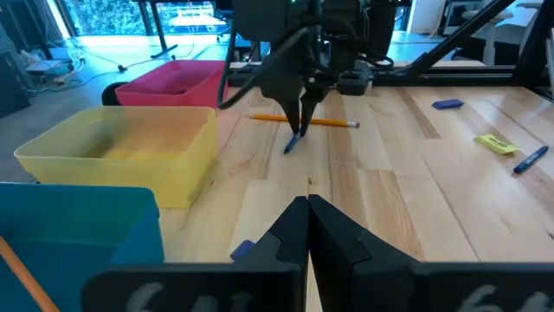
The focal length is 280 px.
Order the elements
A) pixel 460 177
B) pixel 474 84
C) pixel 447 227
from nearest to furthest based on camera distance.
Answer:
1. pixel 447 227
2. pixel 460 177
3. pixel 474 84

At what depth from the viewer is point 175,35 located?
3.971 metres

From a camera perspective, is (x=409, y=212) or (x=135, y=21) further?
(x=135, y=21)

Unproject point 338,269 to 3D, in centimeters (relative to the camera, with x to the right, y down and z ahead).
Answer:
(1.4, 2.7, 6.7)

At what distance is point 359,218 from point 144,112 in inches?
12.03

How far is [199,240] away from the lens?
0.882 ft

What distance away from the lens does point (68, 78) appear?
3.209 m

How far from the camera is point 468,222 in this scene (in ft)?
0.903

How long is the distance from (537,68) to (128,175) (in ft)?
2.358

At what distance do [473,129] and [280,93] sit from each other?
317 millimetres

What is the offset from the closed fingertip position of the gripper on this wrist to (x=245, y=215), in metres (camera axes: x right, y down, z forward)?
(-0.046, 0.040, 0.185)

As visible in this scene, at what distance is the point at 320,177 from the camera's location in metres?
0.343

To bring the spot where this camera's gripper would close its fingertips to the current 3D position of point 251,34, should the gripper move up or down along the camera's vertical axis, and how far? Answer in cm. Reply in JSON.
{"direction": "up", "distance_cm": 13.8}

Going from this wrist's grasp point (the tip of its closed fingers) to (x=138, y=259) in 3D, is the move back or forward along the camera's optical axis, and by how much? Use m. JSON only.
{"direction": "forward", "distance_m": 0.089}

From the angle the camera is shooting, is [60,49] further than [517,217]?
Yes

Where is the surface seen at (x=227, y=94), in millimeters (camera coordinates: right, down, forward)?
(-108, -133, 575)

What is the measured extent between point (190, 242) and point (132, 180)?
0.287 ft

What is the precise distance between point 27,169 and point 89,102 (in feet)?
9.530

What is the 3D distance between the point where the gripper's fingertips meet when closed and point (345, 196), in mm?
214

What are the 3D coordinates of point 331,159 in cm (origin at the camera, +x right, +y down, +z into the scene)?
(6.8, 0.1, 37.2)

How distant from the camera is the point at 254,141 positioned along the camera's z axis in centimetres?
41.9

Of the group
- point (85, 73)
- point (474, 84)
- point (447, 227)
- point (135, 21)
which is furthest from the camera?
point (135, 21)

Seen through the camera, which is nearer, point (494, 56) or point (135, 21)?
point (494, 56)

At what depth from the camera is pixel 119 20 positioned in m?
3.948

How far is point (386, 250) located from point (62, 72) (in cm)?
428.2

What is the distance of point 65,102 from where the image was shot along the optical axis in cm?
268.8

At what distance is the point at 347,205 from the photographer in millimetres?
301
